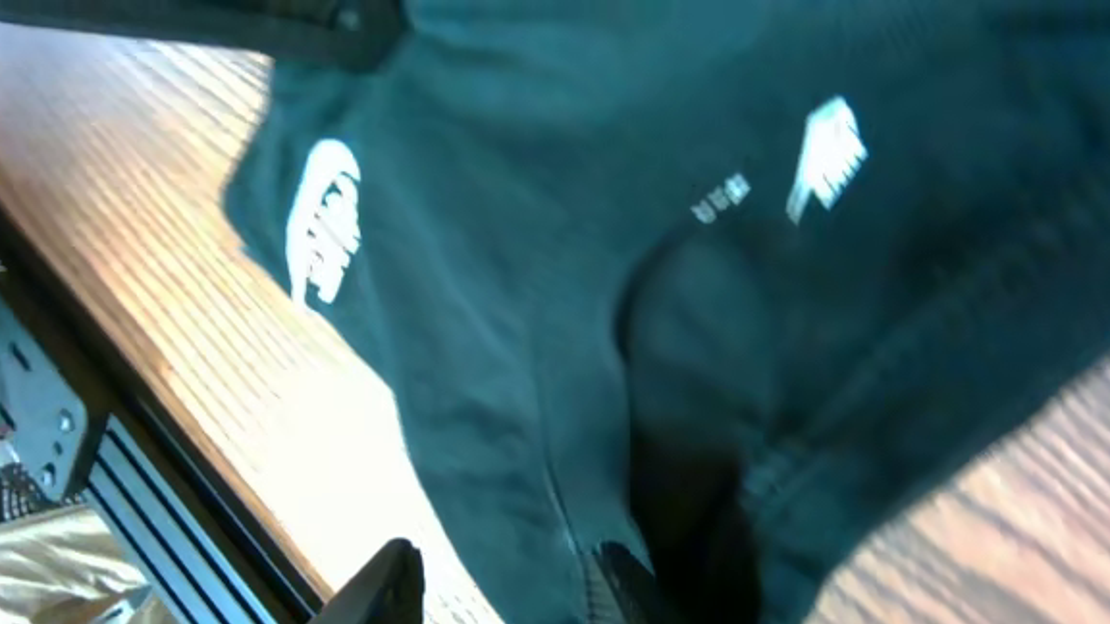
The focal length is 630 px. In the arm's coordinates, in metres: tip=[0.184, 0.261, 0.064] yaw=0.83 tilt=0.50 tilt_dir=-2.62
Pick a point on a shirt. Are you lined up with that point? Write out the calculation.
Shirt: pixel (527, 251)
Where the gripper would land: (634, 415)
Gap right in the image ≈ -0.030 m
Gap up in the image ≈ 0.039 m
Image right, in the arm's axes = (cos(yaw), sin(yaw)) = (cos(0.83), sin(0.83)) = (0.675, 0.738)
Image up, in the arm's axes = (-sin(yaw), cos(yaw)) = (-0.738, 0.675)
Move = gap right * image right + gap up * image up = -0.030 * (0.675, 0.738) + 0.039 * (-0.738, 0.675) = (-0.049, 0.004) m
Target = tip + move = (0.184, 0.261) + (-0.049, 0.004) = (0.135, 0.265) m
Distance to move = sqrt((-0.049)^2 + 0.004^2) = 0.049 m
Lined up (within 0.02 m)? 0.049 >= 0.02, so no
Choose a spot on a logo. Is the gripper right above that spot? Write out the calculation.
Logo: pixel (324, 220)
Where the gripper would land: (634, 415)
Gap right in the image ≈ -0.099 m
Gap up in the image ≈ 0.043 m
Image right, in the arm's axes = (cos(yaw), sin(yaw)) = (cos(0.83), sin(0.83)) = (0.675, 0.738)
Image up, in the arm's axes = (-sin(yaw), cos(yaw)) = (-0.738, 0.675)
Move = gap right * image right + gap up * image up = -0.099 * (0.675, 0.738) + 0.043 * (-0.738, 0.675) = (-0.099, -0.044) m
Target = tip + move = (0.184, 0.261) + (-0.099, -0.044) = (0.085, 0.217) m
Distance to move = sqrt((-0.099)^2 + (-0.044)^2) = 0.108 m
Lined up (within 0.02 m)? 0.108 >= 0.02, so no
